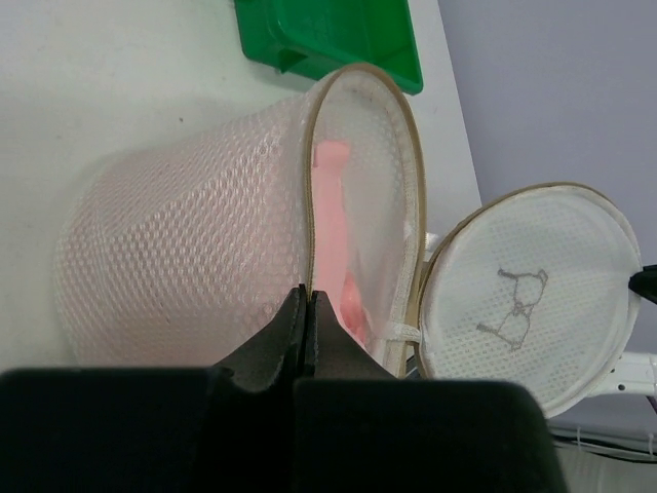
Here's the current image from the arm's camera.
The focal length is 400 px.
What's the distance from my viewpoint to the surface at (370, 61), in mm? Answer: ~520 millimeters
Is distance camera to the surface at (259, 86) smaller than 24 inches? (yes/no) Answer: yes
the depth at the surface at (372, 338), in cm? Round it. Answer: ~22 centimeters
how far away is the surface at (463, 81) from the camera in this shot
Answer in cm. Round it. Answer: ~79 centimeters
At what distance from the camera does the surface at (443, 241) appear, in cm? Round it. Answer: ~24 centimeters
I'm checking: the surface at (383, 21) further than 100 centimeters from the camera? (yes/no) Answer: no
